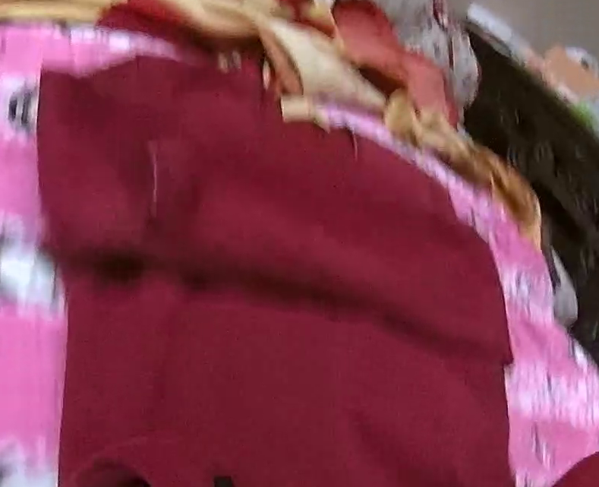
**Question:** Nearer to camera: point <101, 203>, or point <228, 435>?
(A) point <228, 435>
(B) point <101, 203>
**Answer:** (A)

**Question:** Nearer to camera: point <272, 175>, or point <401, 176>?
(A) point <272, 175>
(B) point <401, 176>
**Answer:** (A)

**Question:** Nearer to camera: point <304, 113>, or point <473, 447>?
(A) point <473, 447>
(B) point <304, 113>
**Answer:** (A)

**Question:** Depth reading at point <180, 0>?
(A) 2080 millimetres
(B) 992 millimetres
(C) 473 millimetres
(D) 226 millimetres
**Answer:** (C)

